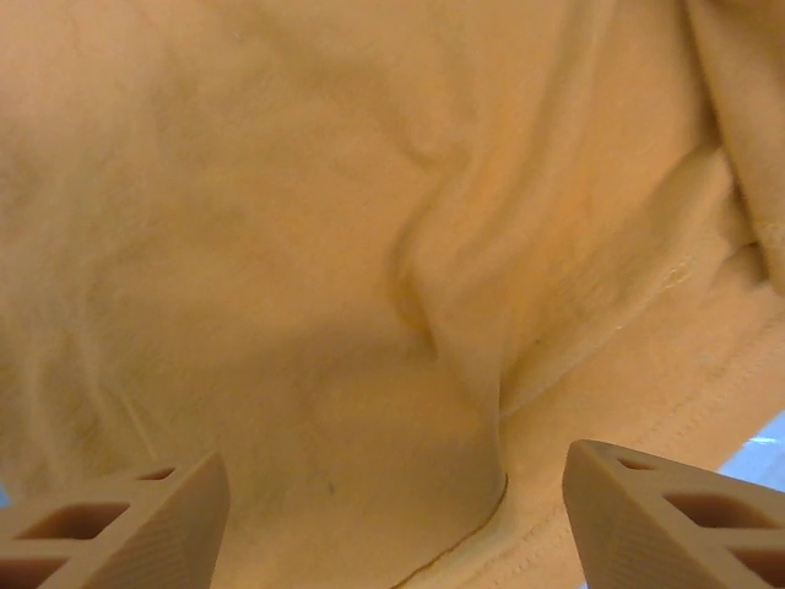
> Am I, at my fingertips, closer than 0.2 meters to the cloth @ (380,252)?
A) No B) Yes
B
